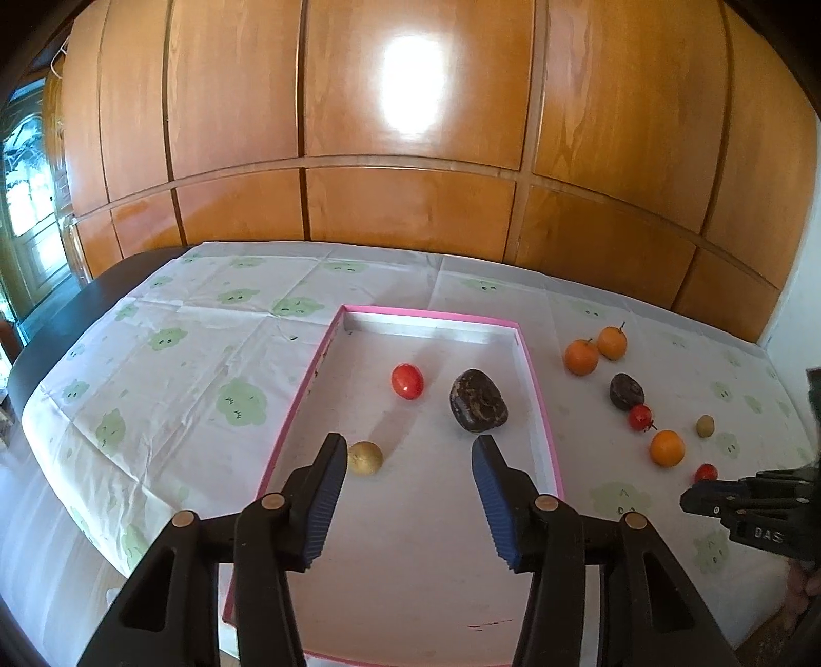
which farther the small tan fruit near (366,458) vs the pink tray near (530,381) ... pink tray
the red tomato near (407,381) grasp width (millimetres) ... 27
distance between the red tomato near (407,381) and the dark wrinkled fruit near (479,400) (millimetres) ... 61
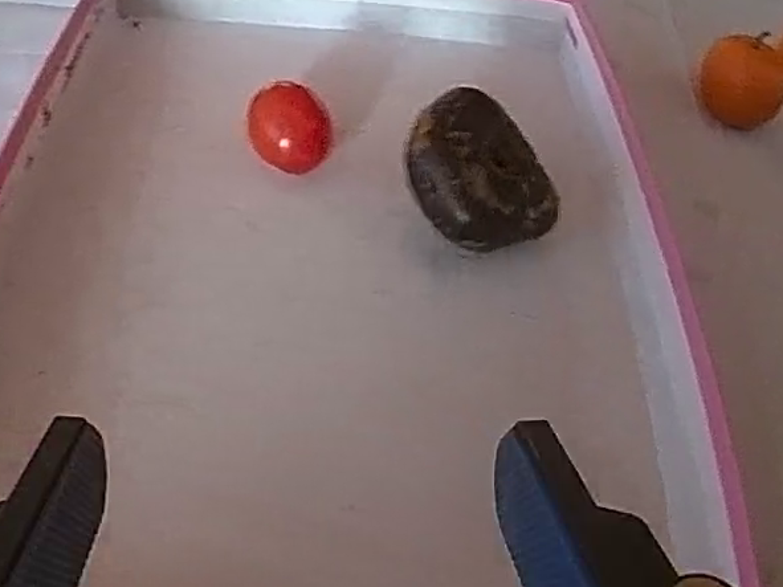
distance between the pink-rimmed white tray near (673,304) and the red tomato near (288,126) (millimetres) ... 124
